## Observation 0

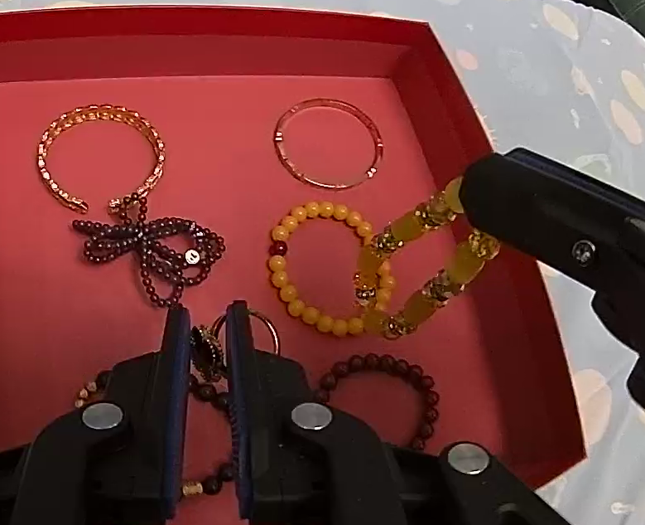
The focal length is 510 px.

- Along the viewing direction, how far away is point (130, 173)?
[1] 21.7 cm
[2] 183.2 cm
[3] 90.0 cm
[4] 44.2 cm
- 1
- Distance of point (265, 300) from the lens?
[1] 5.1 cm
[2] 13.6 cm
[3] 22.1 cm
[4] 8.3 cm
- 3
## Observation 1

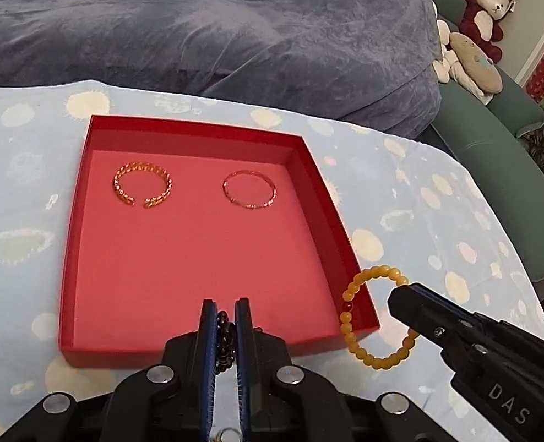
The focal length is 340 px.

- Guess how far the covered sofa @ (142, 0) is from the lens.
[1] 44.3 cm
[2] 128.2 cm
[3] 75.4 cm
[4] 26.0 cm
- 3
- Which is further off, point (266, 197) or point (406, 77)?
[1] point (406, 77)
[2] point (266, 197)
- 1
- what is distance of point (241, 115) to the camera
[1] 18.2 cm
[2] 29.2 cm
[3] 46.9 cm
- 3
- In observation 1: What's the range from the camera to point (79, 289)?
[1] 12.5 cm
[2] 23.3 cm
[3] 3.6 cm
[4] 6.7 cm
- 2
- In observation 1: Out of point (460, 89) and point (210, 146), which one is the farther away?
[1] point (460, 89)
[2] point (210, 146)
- 1
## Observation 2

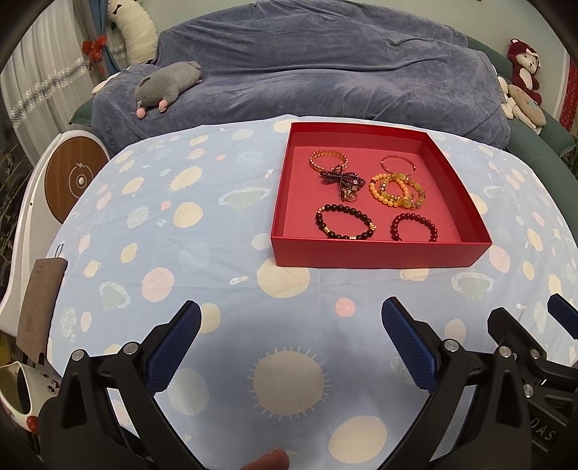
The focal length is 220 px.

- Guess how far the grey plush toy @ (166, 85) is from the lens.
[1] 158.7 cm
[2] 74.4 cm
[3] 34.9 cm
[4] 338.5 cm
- 2
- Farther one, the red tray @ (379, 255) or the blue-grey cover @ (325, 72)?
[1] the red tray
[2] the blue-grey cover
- 2
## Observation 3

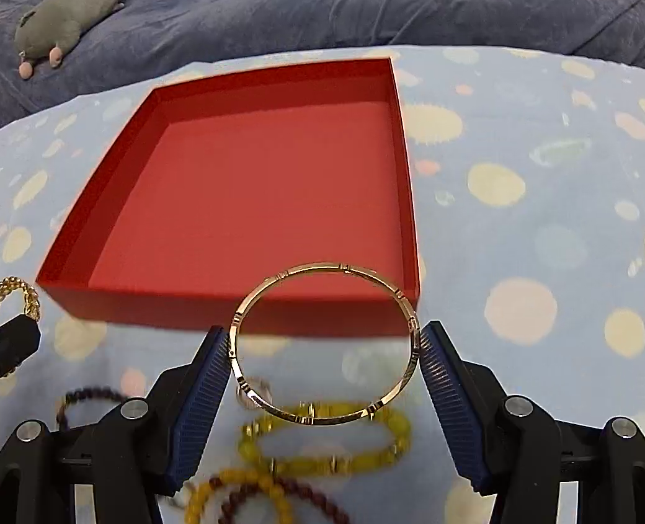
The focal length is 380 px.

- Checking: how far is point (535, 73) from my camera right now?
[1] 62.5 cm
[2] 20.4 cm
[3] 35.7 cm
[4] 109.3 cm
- 3
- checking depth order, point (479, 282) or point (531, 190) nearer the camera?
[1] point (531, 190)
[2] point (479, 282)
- 2
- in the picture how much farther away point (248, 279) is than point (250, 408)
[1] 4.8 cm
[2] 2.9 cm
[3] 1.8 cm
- 1
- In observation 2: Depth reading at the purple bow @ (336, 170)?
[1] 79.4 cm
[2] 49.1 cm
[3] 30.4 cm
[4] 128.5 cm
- 3
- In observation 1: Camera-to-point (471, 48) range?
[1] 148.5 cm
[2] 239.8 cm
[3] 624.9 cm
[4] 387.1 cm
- 1
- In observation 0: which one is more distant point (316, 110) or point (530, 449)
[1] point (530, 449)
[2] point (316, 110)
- 2
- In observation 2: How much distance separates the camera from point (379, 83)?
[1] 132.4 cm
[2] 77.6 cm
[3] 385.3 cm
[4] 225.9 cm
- 2
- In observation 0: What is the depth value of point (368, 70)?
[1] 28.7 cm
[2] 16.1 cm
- 1
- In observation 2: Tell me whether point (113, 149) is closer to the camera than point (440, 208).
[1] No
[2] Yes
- 1
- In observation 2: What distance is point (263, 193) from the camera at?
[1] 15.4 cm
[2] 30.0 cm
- 2
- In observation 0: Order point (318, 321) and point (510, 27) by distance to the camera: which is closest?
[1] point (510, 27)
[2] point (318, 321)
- 2
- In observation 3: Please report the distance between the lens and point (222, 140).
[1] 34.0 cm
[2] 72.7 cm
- 1
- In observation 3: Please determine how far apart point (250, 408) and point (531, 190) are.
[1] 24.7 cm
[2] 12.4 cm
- 1
